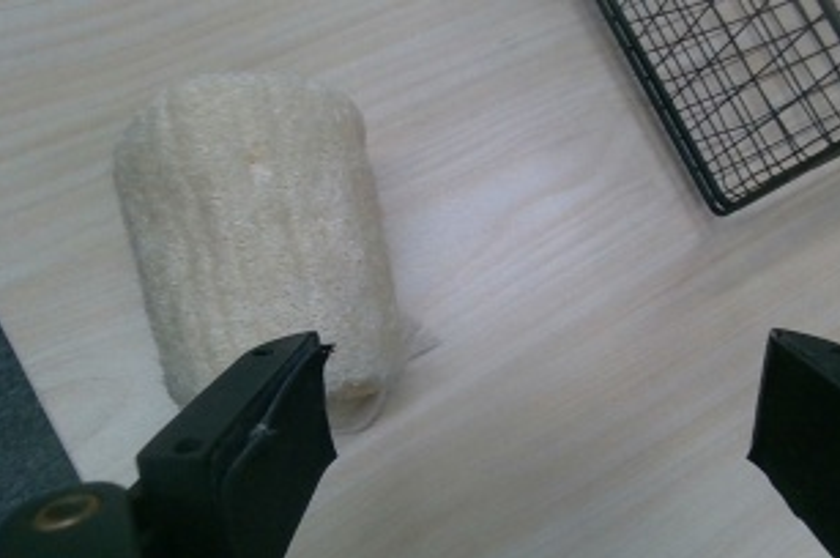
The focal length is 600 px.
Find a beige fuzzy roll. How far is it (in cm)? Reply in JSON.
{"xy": [244, 181], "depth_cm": 13.5}
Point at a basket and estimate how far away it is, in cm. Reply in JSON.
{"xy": [781, 77], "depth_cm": 23.7}
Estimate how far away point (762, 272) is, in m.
0.224
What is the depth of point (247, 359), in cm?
8.9
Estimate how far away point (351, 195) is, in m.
0.150
